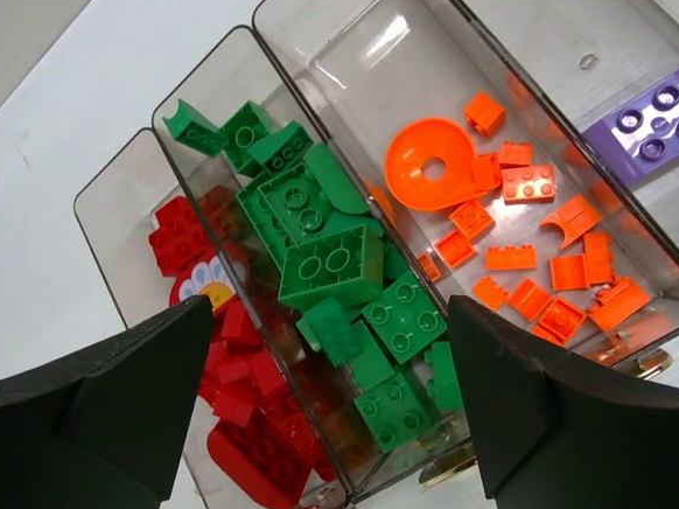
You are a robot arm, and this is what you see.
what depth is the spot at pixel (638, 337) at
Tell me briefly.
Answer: Around 16.7 centimeters.
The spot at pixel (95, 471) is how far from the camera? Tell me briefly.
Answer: Somewhere near 8.2 centimeters.
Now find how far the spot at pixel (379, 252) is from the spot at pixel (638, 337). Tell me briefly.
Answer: Somewhere around 11.1 centimeters.
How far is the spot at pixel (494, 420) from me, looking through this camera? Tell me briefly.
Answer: Roughly 10.2 centimeters.
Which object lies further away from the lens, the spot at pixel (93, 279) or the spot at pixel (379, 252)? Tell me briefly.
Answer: The more distant is the spot at pixel (93, 279).
